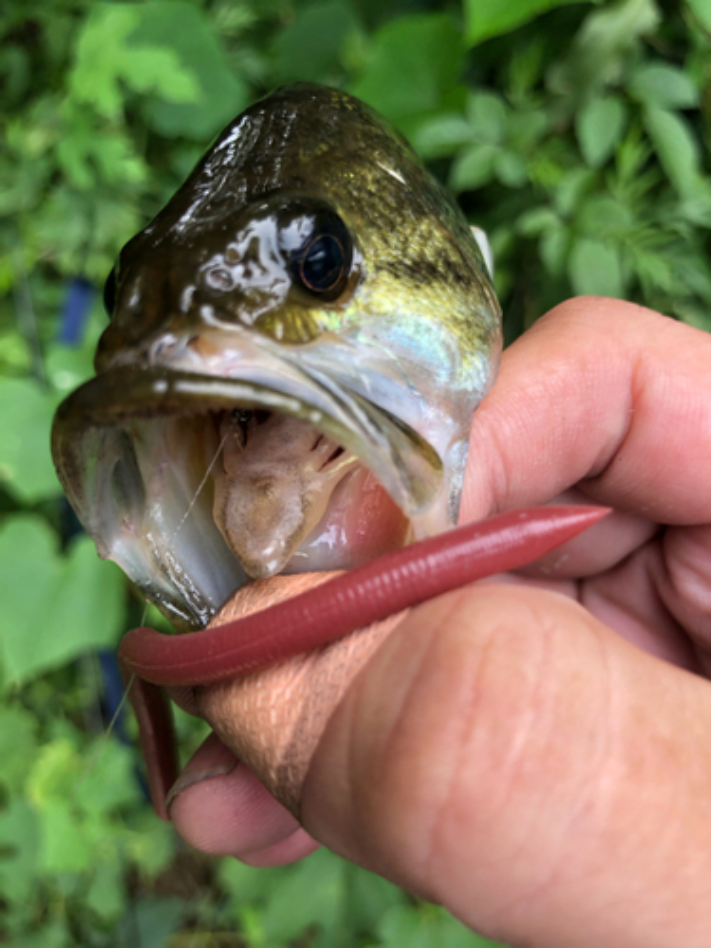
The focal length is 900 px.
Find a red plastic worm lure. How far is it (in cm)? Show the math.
Pixel: (328, 617)
Opposite edges: (135, 704), (598, 507)
Size in pixels = √((598 - 135)² + (704 - 507)²) = 503 px
Physical size ≈ 7.9 cm
Depth = focal length × physical size / size in pixels = 900 × 7.9 / 503 = 14.1 cm
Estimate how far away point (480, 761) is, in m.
0.127
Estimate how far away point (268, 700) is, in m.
0.148
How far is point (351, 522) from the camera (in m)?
0.166
